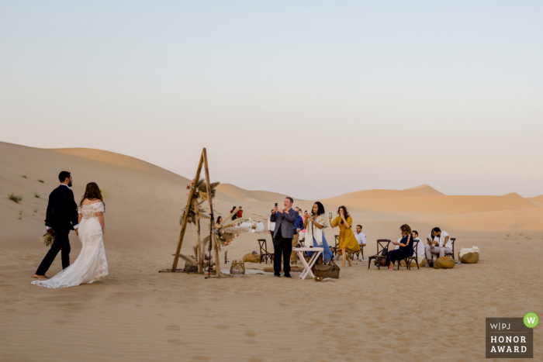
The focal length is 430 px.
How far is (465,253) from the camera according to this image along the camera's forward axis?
13.9 meters

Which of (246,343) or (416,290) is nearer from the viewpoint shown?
(246,343)

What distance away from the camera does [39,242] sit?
594 inches

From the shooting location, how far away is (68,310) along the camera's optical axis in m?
6.05

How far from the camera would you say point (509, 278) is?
34.2 ft

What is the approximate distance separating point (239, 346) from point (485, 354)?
9.49 feet

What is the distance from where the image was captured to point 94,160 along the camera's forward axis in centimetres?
5175

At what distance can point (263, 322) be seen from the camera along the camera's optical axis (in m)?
6.09

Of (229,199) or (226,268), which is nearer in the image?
(226,268)

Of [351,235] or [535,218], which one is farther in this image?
[535,218]

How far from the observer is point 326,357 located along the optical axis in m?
4.71

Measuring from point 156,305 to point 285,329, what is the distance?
2.30 m

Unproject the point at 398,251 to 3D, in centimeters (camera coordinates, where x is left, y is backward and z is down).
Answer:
(-369, -1239, 206)

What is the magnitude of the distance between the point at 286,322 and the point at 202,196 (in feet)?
17.3

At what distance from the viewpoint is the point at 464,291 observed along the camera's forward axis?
8.78m

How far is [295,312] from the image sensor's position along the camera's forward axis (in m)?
6.84

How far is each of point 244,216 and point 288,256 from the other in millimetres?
25106

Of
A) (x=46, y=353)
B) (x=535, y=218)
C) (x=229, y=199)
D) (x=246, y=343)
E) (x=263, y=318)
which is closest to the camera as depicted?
(x=46, y=353)

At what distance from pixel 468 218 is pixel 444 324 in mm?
33068

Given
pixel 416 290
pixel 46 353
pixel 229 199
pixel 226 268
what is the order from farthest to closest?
pixel 229 199 > pixel 226 268 > pixel 416 290 > pixel 46 353

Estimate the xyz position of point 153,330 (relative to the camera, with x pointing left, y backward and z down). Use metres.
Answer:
(1.49, -5.41, 1.90)

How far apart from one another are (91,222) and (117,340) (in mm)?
3726

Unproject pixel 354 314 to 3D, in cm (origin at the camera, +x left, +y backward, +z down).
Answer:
(-131, -676, 212)
